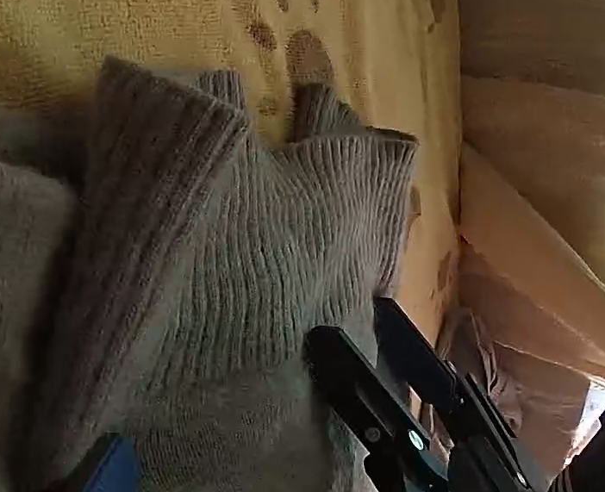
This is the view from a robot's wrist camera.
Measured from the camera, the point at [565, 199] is 41.9 centimeters away.
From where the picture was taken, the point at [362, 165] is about 20.3 centimeters away.
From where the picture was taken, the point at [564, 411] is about 53.5 centimeters away.
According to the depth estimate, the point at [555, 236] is 39.3 centimeters from the camera.
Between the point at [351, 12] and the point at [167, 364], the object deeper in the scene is the point at [351, 12].
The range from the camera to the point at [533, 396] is 54.7 centimeters.
